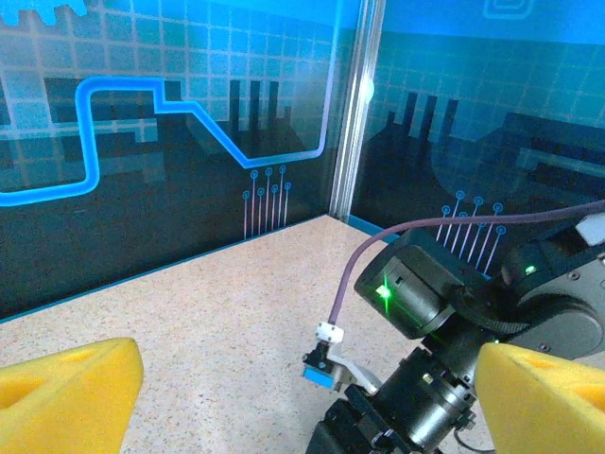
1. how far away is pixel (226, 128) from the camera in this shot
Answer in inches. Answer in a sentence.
Pixel (226, 128) appears at a camera distance of 24.8 in.
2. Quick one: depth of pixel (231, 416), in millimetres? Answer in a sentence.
Pixel (231, 416) is at a depth of 379 mm.
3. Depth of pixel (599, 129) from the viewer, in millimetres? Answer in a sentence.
Along the camera's viewing axis, pixel (599, 129) is 543 mm out.
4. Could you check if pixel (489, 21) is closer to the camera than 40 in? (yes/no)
yes
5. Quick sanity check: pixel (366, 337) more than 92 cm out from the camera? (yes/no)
no
